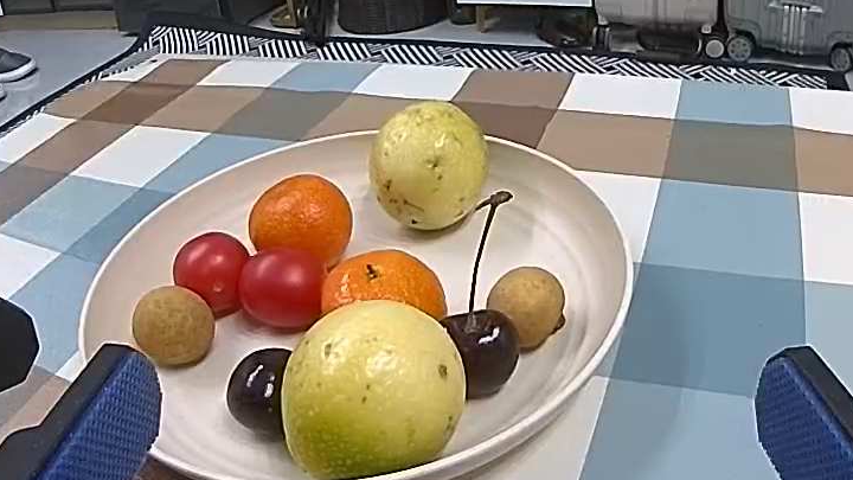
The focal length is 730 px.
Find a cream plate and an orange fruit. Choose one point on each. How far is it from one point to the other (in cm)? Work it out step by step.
Cream plate: at (558, 223), depth ≈ 31.6 cm
Orange fruit: at (302, 212), depth ≈ 29.4 cm
Difference in the image plane ≈ 10.8 cm
Depth difference = 31.6 − 29.4 = 2.2 cm
Total distance = √(difference in the image plane² + depth difference²) = √(10.8² + 2.2²) = 11.0 cm
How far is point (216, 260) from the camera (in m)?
0.28
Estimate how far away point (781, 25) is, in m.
1.92
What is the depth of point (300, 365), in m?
0.20
